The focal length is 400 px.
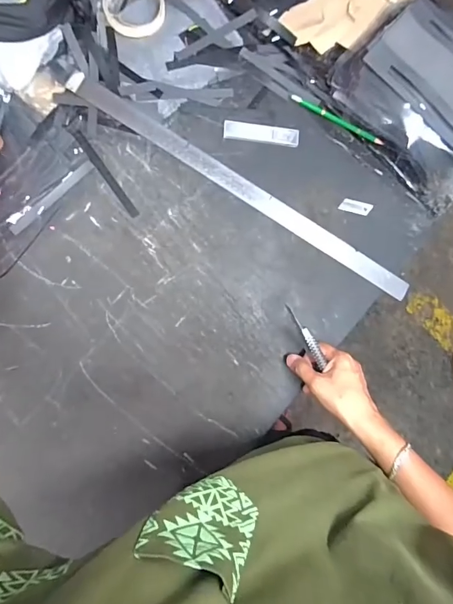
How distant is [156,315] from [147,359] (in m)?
0.064

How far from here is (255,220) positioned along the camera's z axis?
60.2 cm

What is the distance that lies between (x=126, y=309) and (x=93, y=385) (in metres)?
0.113

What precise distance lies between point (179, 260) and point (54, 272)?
17.2cm

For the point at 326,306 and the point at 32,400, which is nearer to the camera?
the point at 32,400

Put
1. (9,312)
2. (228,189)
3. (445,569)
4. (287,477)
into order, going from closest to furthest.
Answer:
(445,569) → (287,477) → (9,312) → (228,189)

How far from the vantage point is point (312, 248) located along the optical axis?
59.9cm

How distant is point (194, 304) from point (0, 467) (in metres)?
0.334

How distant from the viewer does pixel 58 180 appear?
552 millimetres

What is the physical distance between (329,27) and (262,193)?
1.019 ft

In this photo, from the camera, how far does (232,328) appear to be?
58.6cm

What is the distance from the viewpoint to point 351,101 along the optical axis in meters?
0.602

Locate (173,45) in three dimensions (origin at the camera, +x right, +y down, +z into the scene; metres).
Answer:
(-0.077, -0.375, 0.587)

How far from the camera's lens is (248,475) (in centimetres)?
39.3

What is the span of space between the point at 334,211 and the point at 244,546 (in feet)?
1.554

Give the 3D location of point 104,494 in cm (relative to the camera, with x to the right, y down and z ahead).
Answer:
(-16.9, 26.6, 55.5)

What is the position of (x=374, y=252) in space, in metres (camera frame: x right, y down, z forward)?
(0.233, -0.078, 0.632)

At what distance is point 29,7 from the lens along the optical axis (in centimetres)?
48.8

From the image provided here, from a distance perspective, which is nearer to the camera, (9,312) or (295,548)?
(295,548)

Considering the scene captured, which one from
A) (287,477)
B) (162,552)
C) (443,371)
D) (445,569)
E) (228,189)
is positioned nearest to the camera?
(162,552)

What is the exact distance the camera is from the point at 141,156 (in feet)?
1.894

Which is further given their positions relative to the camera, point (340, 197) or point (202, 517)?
point (340, 197)

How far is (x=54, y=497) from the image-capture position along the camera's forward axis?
53.9cm
